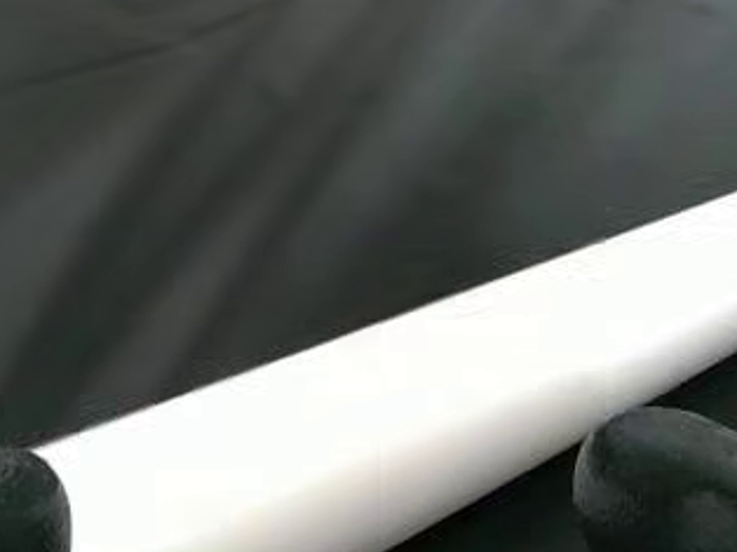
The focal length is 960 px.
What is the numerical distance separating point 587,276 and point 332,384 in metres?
0.063

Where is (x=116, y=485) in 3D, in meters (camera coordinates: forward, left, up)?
(0.117, 0.032, -0.027)

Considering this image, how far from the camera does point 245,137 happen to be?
0.271m

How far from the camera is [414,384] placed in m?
0.148

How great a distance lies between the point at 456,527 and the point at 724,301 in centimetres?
7.5

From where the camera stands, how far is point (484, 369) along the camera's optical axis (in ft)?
0.508

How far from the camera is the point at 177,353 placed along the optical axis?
176 millimetres

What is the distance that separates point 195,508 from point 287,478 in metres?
0.014

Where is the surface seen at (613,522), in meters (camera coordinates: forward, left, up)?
(0.097, -0.024, -0.024)

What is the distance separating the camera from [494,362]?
0.514 ft

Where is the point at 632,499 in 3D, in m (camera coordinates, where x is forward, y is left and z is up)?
(0.093, -0.025, -0.021)

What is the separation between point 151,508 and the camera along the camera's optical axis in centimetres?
11.6

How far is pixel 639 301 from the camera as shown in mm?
179

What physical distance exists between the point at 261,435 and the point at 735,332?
0.318ft

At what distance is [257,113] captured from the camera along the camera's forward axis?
0.287 metres

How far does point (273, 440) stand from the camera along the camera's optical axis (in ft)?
0.433

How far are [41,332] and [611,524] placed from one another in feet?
0.392
